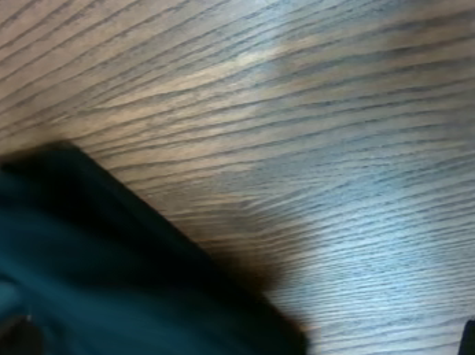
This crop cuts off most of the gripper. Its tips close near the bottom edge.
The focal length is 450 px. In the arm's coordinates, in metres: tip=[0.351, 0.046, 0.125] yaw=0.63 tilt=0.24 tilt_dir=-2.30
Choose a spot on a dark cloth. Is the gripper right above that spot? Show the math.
Dark cloth: at (159, 331)
Going straight down, the gripper lands at: (320, 123)
Error right in the picture ≈ -0.077 m
Error up in the picture ≈ -0.117 m
Picture right, in the arm's axes = (cos(yaw), sin(yaw)) = (cos(0.63), sin(0.63)) = (0.808, 0.589)
Picture up, in the arm's axes = (-sin(yaw), cos(yaw)) = (-0.589, 0.808)
Move = error right × picture right + error up × picture up = -0.077 × (0.808, 0.589) + (-0.117) × (-0.589, 0.808) = (0.007, -0.140) m
Goal = tip + move = (0.351, 0.046) + (0.007, -0.140) = (0.358, -0.094) m
Distance to move = √(0.007² + (-0.140)²) = 0.140 m
Lined up (within 0.02 m)? 0.140 ≥ 0.02, so no
